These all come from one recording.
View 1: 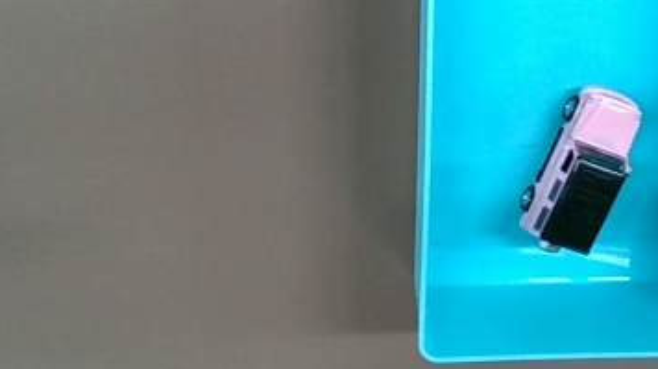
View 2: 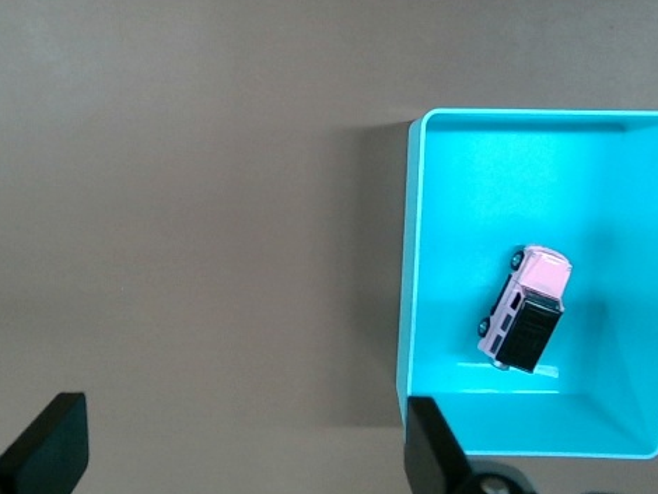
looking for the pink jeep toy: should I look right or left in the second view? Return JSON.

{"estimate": "right"}

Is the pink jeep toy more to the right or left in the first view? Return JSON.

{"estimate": "right"}

